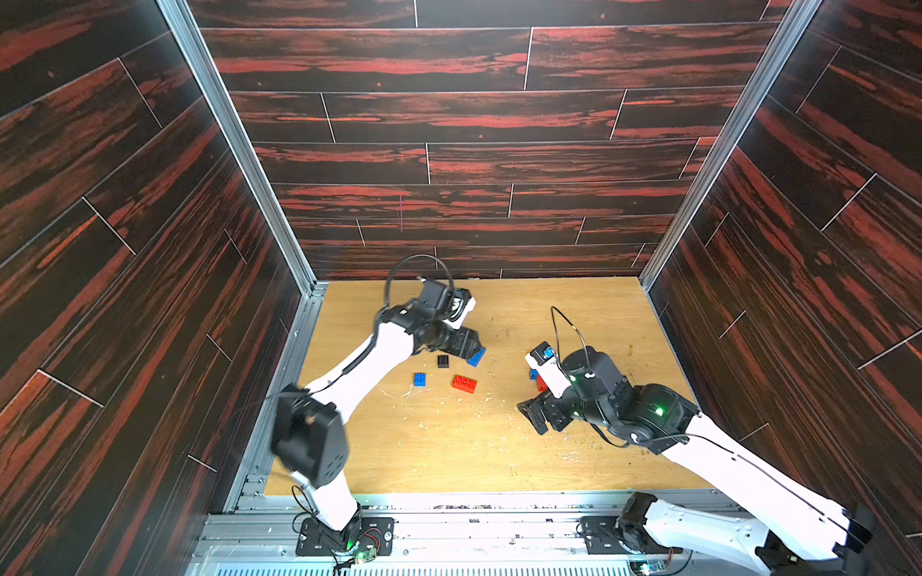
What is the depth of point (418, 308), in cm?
67.1
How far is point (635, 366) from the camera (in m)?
1.020
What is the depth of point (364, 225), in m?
1.068
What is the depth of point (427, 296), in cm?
67.5
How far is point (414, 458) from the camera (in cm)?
88.9
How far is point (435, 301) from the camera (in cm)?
66.1
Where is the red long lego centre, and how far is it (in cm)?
(460, 382), 96.7 cm
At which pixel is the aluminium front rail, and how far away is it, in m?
(438, 534), 0.766 m
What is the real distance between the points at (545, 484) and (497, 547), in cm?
17.5
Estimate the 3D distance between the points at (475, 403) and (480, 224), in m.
0.525
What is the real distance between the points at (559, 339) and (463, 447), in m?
0.438
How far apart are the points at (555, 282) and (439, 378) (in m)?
0.557
